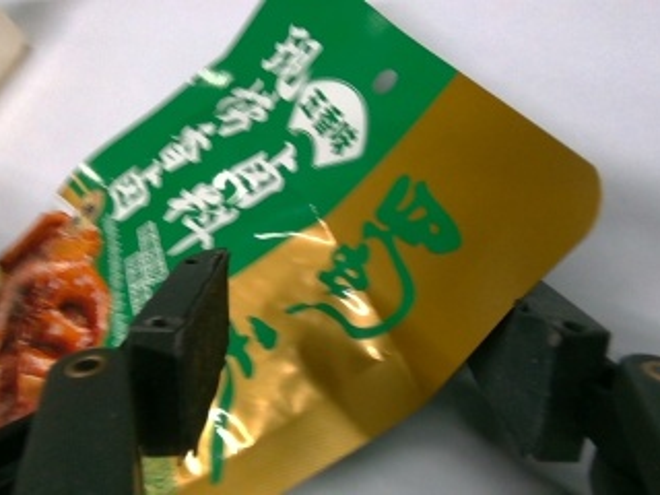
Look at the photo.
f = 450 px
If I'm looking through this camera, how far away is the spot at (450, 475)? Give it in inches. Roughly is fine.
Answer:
4 inches
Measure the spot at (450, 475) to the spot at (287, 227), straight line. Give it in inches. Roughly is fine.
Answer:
3 inches
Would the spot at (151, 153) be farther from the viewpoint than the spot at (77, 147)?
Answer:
no
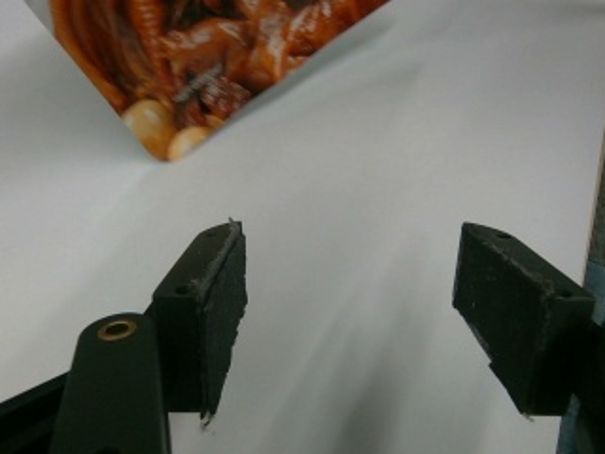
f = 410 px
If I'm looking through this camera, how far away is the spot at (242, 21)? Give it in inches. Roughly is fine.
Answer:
7 inches
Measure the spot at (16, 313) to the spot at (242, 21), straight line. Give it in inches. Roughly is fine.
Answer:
6 inches
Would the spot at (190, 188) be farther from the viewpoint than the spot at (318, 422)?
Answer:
yes
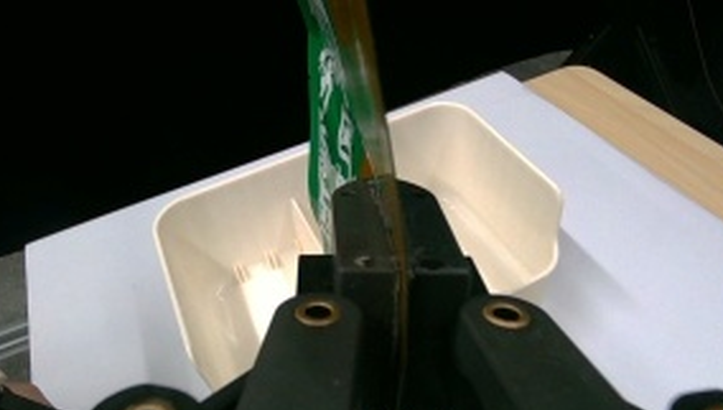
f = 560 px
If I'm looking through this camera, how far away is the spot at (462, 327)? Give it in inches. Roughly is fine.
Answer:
3 inches
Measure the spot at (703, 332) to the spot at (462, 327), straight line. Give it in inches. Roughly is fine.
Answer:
14 inches
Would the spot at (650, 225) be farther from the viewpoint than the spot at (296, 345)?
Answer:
yes
